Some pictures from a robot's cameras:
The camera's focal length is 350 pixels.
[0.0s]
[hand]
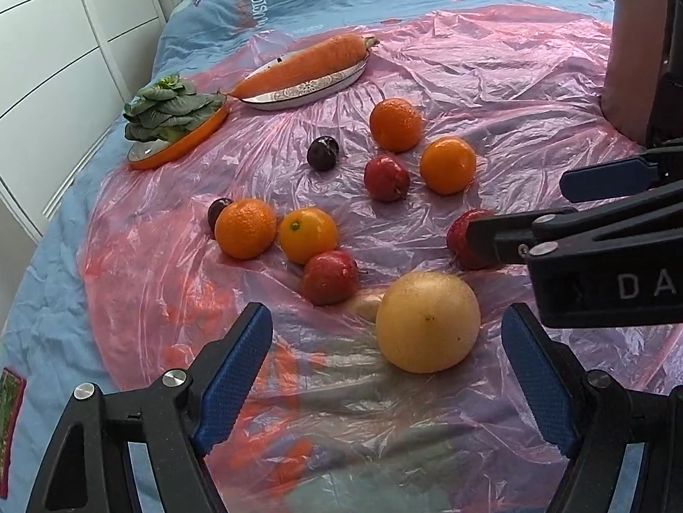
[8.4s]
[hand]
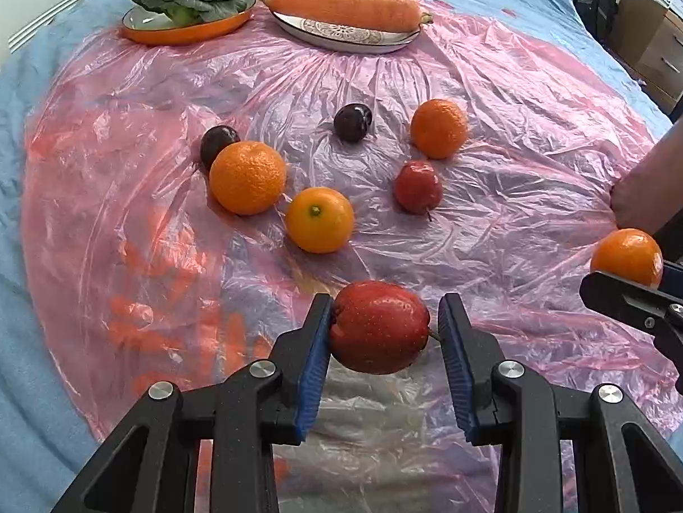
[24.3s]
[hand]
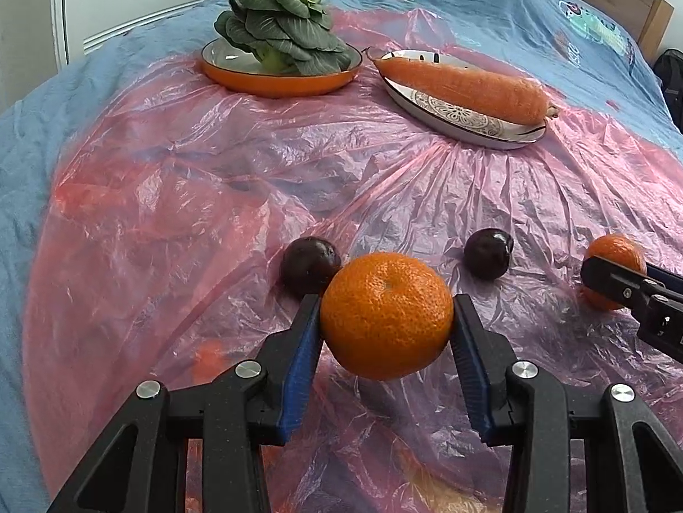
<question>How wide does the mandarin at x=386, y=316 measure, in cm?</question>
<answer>4 cm.</answer>
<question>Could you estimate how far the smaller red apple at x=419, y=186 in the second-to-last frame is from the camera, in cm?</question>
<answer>21 cm.</answer>
